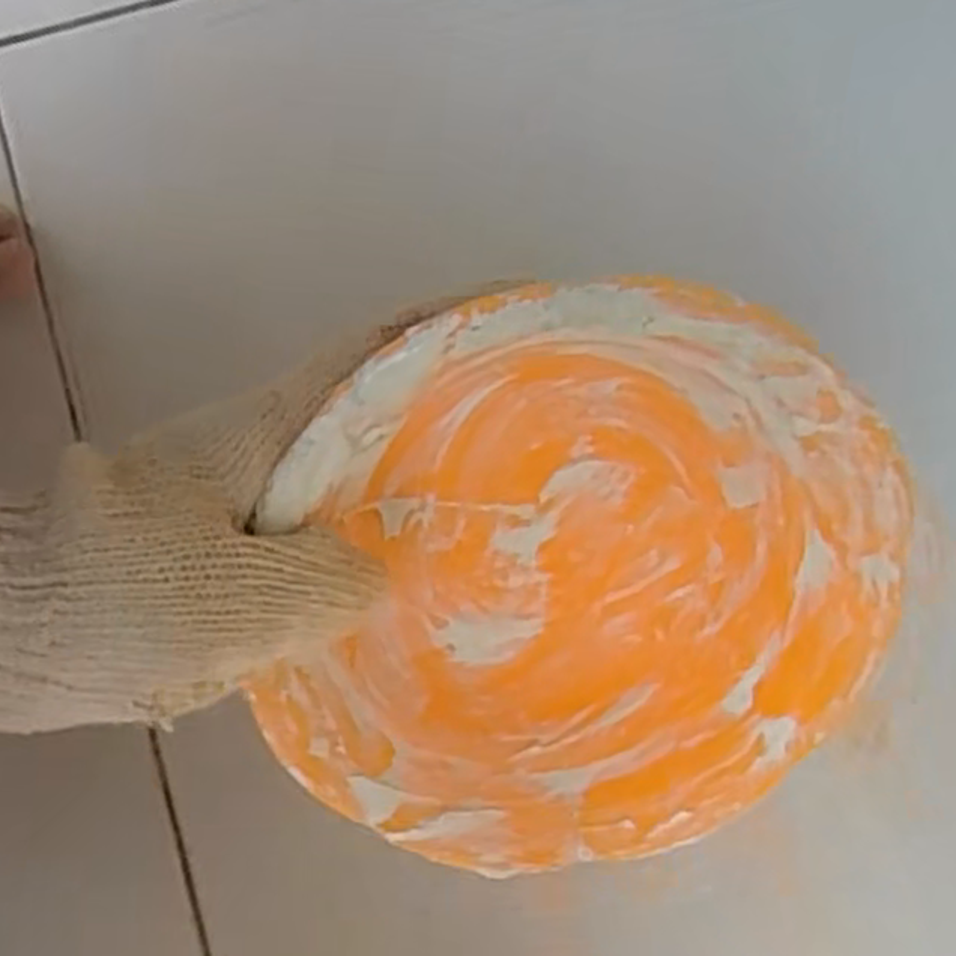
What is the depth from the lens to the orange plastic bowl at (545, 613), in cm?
29.7
